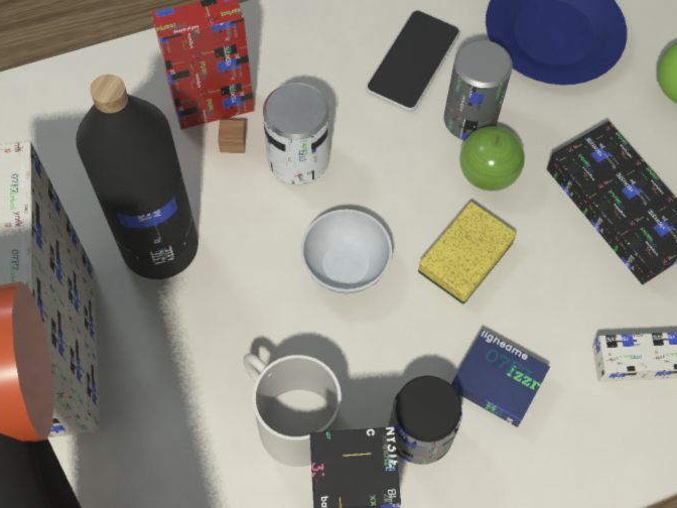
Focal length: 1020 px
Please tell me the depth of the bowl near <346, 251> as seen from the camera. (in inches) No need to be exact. 46 in
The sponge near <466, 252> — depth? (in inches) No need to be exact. 45 in
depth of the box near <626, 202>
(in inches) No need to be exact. 46 in
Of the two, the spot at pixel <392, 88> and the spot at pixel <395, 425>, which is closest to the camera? The spot at pixel <395, 425>
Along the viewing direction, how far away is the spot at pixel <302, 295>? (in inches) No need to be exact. 45 in
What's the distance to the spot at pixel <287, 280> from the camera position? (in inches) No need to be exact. 46 in
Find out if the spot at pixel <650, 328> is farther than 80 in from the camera No
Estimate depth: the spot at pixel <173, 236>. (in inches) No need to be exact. 43 in
